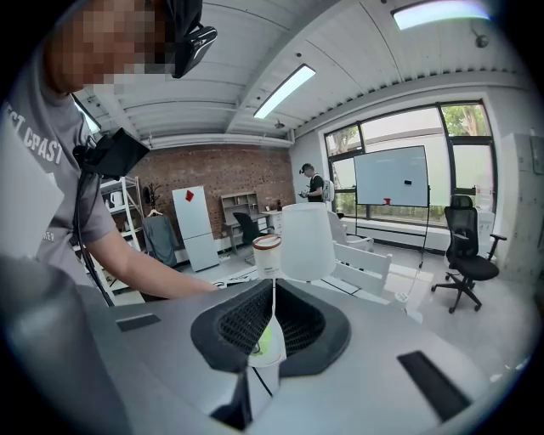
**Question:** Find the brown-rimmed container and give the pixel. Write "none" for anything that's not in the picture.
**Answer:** x=266, y=253

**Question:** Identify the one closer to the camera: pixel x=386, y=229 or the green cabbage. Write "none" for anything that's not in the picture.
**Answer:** none

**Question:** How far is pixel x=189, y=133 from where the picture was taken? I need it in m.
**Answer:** 2.34 m

